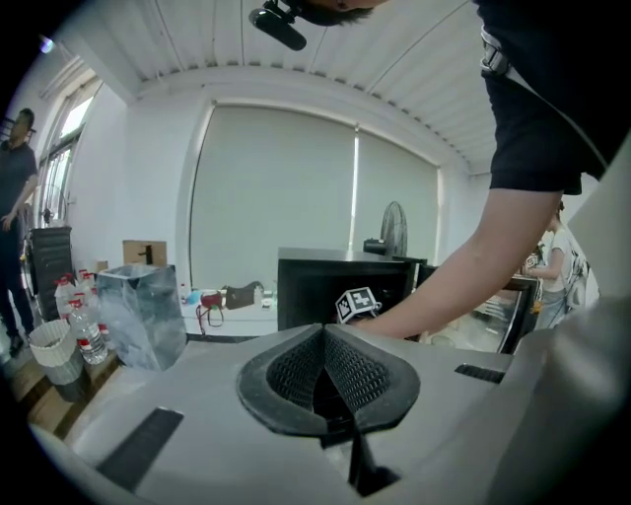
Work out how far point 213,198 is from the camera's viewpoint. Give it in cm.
125.0 centimetres.
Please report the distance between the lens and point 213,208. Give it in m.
1.264 metres.
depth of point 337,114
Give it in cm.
136.9 centimetres.
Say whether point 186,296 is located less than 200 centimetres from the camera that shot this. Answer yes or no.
Yes.
